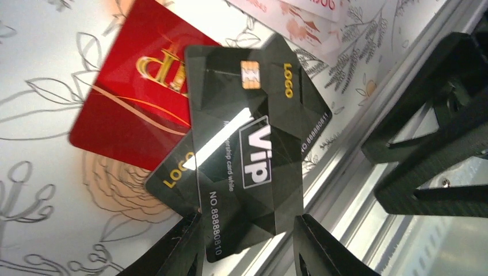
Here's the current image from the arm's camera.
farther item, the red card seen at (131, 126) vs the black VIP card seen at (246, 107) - the black VIP card
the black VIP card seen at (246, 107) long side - 3.3 inches
